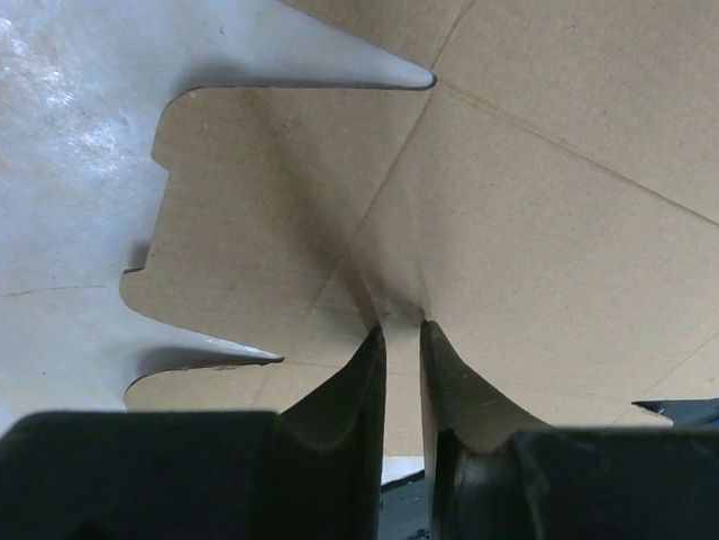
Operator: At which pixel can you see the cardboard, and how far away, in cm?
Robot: [551, 236], 13.5 centimeters
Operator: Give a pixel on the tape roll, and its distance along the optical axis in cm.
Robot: not found
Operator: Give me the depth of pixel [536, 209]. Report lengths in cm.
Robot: 12.7
